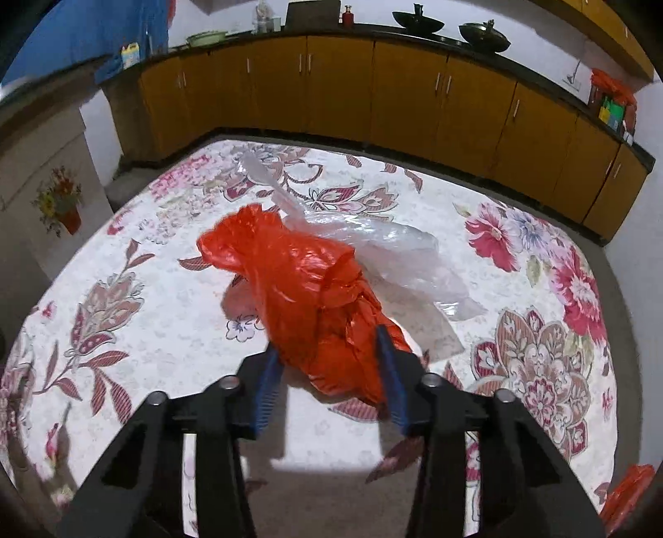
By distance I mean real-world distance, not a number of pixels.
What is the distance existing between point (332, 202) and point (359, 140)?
1.356 m

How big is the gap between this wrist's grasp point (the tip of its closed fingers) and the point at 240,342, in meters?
0.052

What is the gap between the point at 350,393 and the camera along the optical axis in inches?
4.64

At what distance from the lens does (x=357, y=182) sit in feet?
0.782

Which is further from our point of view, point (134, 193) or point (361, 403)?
point (134, 193)

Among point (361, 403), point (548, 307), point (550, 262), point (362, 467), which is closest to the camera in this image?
point (362, 467)

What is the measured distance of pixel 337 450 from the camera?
0.323 feet

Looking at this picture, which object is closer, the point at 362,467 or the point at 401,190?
the point at 362,467

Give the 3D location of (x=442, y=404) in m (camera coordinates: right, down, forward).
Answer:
(0.034, 0.041, 0.065)

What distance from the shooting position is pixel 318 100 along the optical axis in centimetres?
125.2

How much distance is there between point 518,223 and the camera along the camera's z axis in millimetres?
209

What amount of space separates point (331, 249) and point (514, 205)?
1565 mm

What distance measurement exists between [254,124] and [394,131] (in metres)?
0.944

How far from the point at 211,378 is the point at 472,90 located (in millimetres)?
1461

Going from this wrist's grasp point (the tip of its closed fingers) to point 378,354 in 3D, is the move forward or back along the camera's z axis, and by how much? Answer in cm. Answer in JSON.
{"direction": "back", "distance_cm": 2.5}

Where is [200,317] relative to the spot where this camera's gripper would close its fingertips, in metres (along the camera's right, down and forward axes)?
(-0.082, -0.006, 0.013)

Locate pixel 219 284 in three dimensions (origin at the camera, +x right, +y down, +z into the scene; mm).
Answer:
(-74, 10, 160)

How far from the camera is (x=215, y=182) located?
0.787ft

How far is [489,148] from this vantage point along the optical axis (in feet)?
3.551

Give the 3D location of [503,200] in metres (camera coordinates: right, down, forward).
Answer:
(1.006, -0.401, 1.202)

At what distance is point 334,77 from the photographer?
3.659 ft

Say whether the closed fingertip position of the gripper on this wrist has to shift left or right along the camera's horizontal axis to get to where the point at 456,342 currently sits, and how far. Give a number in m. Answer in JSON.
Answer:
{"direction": "right", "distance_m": 0.075}

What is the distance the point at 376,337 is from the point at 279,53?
163.9cm

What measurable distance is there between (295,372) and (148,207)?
0.766 ft

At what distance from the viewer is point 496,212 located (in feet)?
0.709

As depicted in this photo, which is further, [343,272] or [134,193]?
[134,193]

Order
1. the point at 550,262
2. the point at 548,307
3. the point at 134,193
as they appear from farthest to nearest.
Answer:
the point at 134,193
the point at 550,262
the point at 548,307
